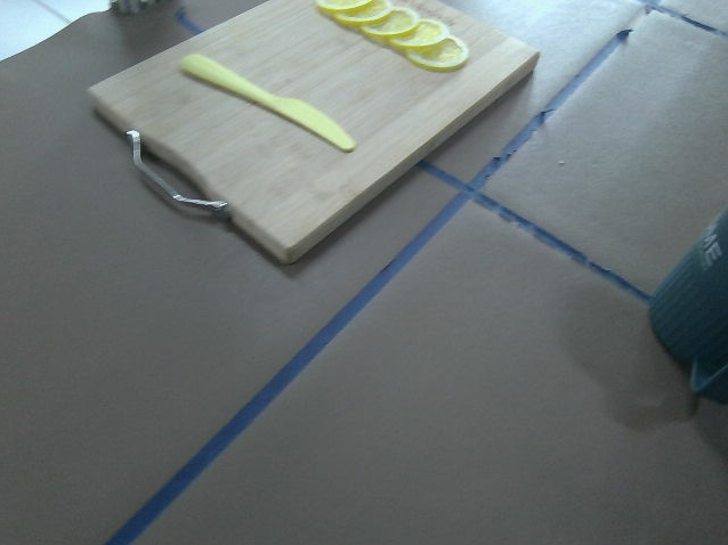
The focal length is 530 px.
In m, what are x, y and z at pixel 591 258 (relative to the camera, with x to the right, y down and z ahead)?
(0.164, -0.010, 0.381)

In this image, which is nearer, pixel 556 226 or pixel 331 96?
pixel 556 226

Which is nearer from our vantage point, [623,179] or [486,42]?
[623,179]

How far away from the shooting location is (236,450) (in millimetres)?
285

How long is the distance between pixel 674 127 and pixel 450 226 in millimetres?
252

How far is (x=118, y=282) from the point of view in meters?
0.343

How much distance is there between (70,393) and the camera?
299mm

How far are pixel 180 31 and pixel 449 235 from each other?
33.7cm

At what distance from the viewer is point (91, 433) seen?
287 millimetres

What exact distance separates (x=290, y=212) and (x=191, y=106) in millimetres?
138

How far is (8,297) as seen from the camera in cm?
33.1

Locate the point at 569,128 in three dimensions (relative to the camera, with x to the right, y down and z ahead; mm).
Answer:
(180, -126, 465)

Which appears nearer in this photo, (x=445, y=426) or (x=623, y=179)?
(x=445, y=426)

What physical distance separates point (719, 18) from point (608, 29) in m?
0.148

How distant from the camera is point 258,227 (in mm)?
362

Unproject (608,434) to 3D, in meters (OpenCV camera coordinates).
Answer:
(0.141, 0.094, 0.304)

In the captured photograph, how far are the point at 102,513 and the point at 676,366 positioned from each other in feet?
1.118

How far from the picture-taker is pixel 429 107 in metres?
0.445

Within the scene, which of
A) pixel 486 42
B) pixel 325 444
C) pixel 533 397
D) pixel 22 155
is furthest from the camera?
pixel 486 42

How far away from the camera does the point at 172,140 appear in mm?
401

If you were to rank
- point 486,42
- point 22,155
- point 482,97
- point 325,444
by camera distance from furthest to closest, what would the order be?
point 486,42 > point 482,97 > point 22,155 > point 325,444

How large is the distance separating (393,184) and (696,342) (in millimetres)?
229

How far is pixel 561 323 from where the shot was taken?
1.139 ft
